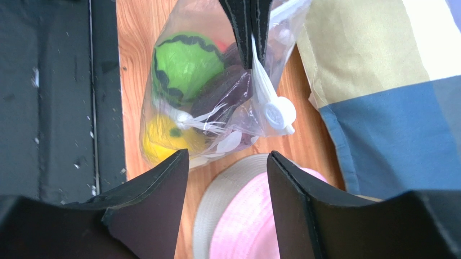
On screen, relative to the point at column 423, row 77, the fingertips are lower.
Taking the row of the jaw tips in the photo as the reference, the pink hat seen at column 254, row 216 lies below it.
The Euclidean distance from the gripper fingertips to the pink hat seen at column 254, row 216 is 7 inches.
